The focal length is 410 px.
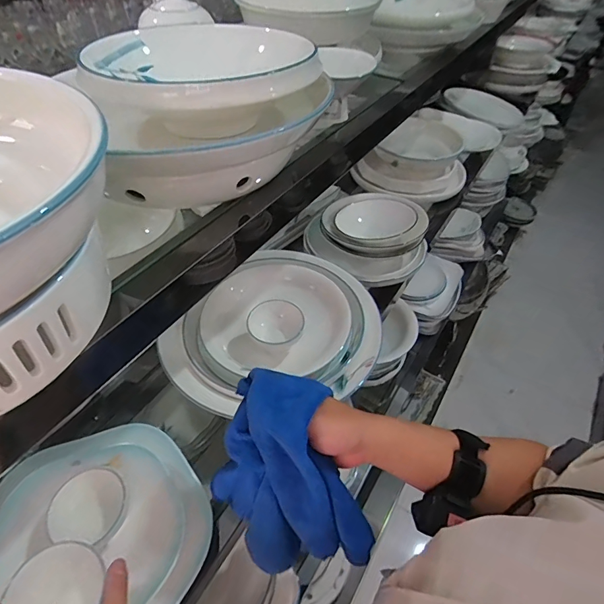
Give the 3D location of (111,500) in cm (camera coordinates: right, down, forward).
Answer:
(-22.7, 23.7, 49.0)

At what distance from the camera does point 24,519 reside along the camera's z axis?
49.5cm

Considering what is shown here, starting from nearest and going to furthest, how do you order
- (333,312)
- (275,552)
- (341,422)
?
1. (341,422)
2. (275,552)
3. (333,312)

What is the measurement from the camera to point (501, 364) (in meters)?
1.923

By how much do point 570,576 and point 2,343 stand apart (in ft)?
1.131

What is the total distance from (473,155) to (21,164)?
1207mm

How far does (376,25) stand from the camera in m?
0.789

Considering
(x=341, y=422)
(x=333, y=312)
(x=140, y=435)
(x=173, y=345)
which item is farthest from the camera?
(x=333, y=312)

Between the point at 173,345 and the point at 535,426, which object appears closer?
the point at 173,345

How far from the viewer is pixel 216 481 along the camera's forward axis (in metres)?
0.426

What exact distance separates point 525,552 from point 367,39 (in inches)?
33.95

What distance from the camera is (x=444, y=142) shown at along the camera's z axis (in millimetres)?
1207

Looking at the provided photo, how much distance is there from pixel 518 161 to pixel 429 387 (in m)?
1.037

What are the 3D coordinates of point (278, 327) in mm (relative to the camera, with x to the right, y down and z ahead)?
(-38, 41, 663)

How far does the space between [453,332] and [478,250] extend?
56.5 cm

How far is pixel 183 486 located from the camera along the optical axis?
0.531 m

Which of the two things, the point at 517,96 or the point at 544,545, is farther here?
the point at 517,96

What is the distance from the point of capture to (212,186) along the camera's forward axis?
0.444 metres

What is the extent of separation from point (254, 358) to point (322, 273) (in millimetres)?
199

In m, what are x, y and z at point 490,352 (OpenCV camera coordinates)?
(0.890, 0.238, 1.941)

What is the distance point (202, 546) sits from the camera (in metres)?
0.511

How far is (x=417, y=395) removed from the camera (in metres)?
1.626

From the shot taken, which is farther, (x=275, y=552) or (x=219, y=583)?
(x=219, y=583)
